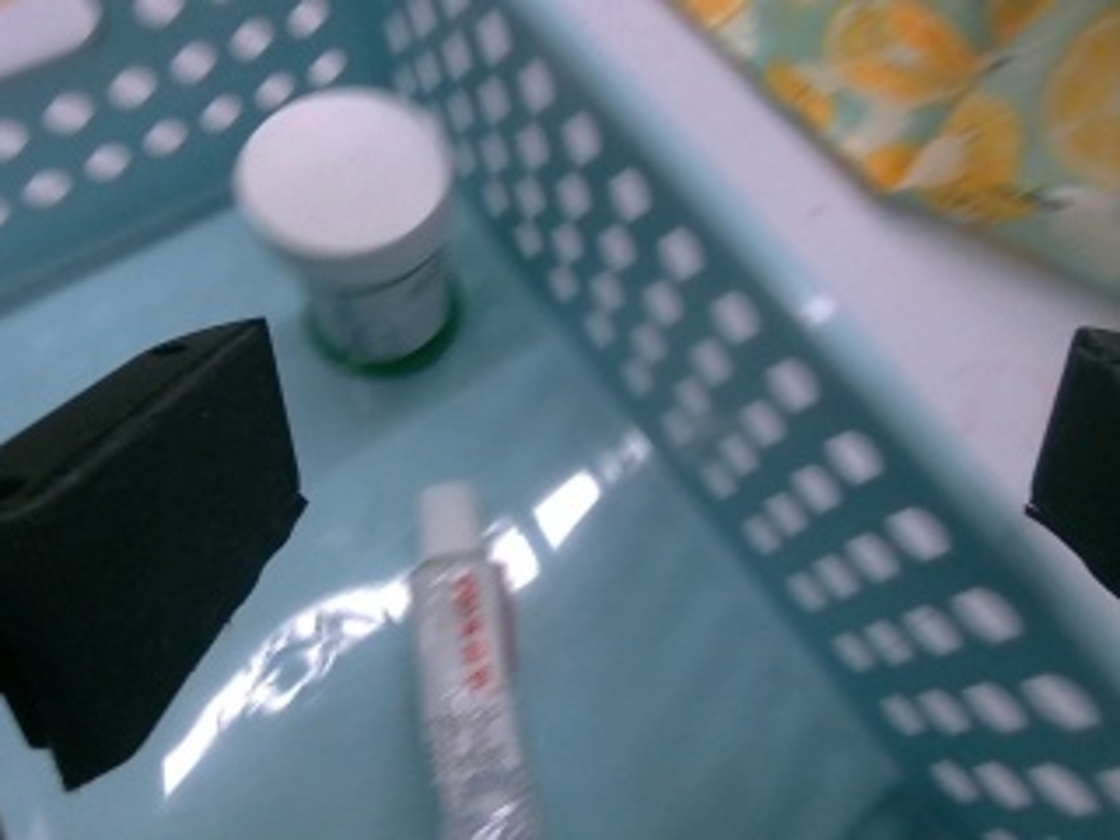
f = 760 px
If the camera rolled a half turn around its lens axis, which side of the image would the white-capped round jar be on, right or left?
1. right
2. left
1. right
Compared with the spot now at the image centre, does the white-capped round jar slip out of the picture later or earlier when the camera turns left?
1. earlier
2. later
2. later
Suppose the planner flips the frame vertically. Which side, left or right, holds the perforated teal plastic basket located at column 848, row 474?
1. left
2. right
2. right
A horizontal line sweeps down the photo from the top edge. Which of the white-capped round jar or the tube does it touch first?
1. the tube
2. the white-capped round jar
2. the white-capped round jar
